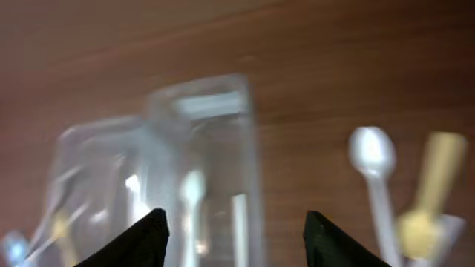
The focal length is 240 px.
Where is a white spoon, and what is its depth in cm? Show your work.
Position in the image: (372, 154)
Edges: (370, 126), (378, 246)
Span in pixels = √((378 - 370)² + (246 - 126)²) = 120 px
True span ≈ 14.7 cm
Depth = focal length · true span / span in pixels = 240 · 14.7 / 120 = 29.4 cm
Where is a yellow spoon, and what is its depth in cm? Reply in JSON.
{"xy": [434, 167], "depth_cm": 29.2}
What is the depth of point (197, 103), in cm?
35.4
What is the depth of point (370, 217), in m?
0.296
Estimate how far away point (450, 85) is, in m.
0.324
